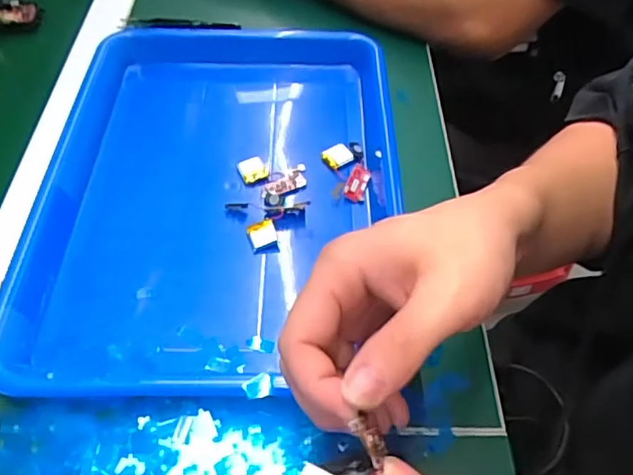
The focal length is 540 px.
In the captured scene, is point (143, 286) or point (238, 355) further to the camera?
point (143, 286)

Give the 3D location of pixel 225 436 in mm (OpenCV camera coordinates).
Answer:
(-51, 110, 305)

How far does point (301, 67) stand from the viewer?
49.3 cm

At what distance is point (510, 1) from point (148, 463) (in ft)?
1.488

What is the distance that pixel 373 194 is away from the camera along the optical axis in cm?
41.3

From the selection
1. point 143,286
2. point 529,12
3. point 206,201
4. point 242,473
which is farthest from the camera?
point 529,12

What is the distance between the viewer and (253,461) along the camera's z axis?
298 millimetres

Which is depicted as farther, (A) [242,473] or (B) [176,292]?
(B) [176,292]

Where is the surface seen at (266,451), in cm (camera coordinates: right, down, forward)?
(-2.7, 11.8, 30.2)

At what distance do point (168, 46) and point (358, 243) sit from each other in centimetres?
34.1

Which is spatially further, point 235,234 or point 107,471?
point 235,234

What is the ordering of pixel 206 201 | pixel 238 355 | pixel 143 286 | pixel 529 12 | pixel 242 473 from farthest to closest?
pixel 529 12, pixel 206 201, pixel 143 286, pixel 238 355, pixel 242 473

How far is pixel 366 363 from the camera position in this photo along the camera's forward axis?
21.0 centimetres

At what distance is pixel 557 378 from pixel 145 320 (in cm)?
31.1

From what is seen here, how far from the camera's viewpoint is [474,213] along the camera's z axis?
249mm

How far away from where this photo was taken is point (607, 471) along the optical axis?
319mm

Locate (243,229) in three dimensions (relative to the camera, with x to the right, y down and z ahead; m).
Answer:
(-0.052, -0.006, 0.392)

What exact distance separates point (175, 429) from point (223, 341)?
57 millimetres

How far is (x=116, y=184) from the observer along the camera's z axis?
420 mm

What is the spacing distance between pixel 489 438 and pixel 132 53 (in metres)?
0.421

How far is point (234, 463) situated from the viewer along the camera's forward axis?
298 mm

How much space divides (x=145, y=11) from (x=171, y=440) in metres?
0.527

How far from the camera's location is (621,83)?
36.0 cm
